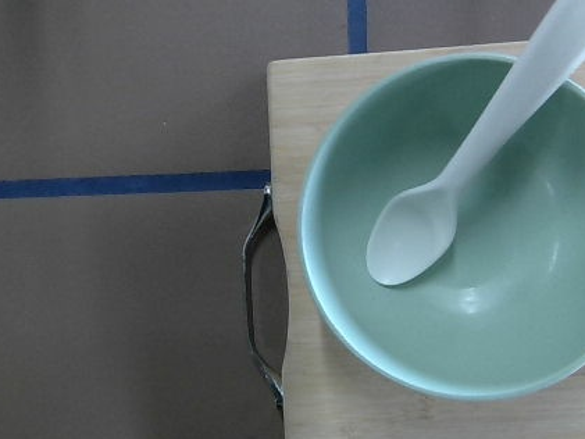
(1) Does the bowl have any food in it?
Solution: No, there's no food in it.
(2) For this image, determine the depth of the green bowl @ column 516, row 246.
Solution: 28.6 cm.
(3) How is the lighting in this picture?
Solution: It's rather dim and muted, with a few soft highlights on shiny surfaces.
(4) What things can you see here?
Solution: I can see a pale green bowl, a white spoon, a wooden board with a metal handle, and blue lines on a grey-brown surface.
